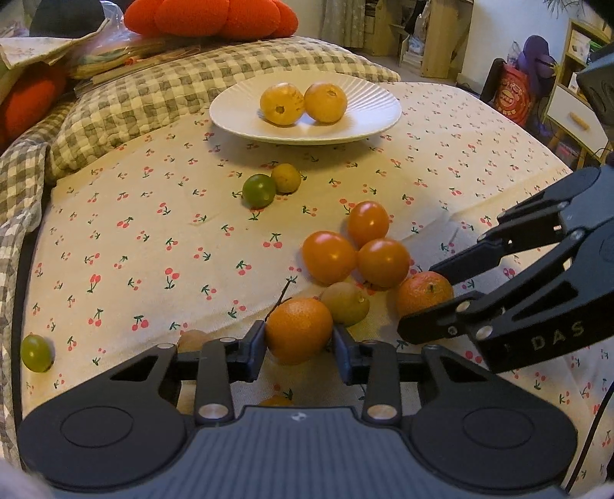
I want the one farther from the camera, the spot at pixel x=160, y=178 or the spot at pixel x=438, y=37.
The spot at pixel x=438, y=37.

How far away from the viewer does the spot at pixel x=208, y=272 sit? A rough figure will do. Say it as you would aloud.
Twenty centimetres.

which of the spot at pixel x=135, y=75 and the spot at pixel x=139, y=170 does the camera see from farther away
The spot at pixel x=135, y=75.

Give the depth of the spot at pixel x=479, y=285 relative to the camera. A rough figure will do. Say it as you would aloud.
Nineteen centimetres.

